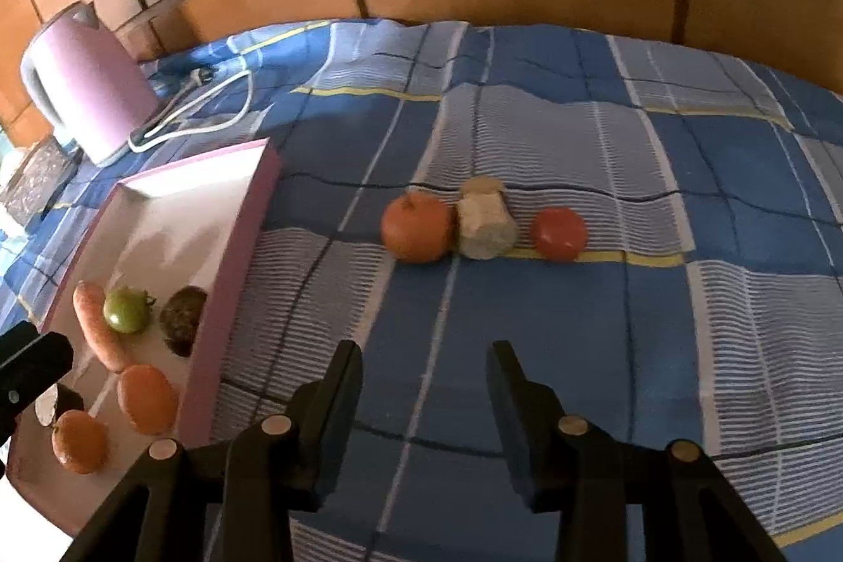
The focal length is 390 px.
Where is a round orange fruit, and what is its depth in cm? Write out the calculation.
Pixel: (416, 227)
Endpoints: (380, 227), (456, 227)
Size in pixels = 456 − 380 = 76 px
Physical size ≈ 3.9 cm
Depth = focal length × physical size / size in pixels = 390 × 3.9 / 76 = 20.0 cm
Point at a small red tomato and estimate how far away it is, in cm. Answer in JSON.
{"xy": [558, 234], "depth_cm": 19.0}
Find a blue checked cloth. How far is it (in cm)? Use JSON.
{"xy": [716, 312], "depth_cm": 15.6}
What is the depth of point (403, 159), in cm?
27.8
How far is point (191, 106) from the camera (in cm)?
43.7
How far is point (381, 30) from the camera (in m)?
0.391
